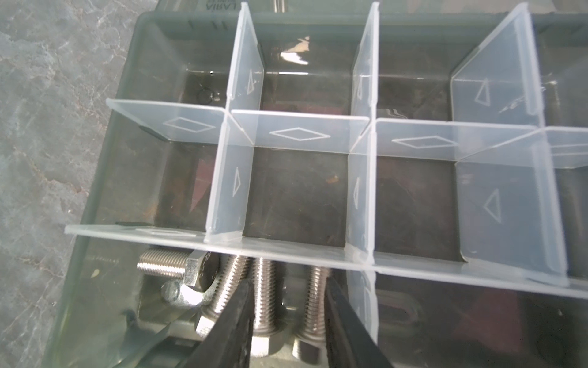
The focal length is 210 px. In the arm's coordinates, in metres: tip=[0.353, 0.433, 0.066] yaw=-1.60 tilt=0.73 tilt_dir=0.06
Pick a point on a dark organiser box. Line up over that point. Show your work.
Dark organiser box: pixel (299, 134)
Where the gripper would land: (292, 274)
Gap right in the image ≈ 0.008 m
Gap up in the image ≈ 0.080 m
Image right, in the arm's axes = (cos(yaw), sin(yaw)) = (cos(-1.60), sin(-1.60)) = (-0.029, -1.000)
Image up, in the arm's axes = (-sin(yaw), cos(yaw)) = (1.000, -0.029)
Move = gap right × image right + gap up × image up = 0.008 × (-0.029, -1.000) + 0.080 × (1.000, -0.029) = (0.080, -0.010) m
New position = tip + move = (0.353, 0.433) + (0.080, -0.010) = (0.433, 0.423) m
Distance to move = √(0.080² + (-0.010)²) = 0.081 m
Lined up to begin with (within 0.02 m)? 0.081 ≥ 0.02, so no
